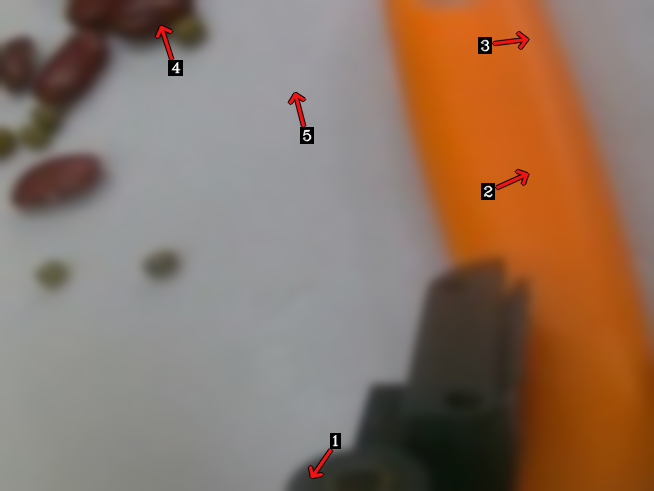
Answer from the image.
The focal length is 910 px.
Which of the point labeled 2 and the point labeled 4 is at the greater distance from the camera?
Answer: the point labeled 4
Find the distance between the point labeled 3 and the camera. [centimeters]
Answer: 11.3 centimetres
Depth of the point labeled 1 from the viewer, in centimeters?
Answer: 7.0 centimetres
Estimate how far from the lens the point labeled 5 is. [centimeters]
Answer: 15.5 centimetres
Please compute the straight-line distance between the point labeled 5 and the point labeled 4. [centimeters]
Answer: 3.0 centimetres
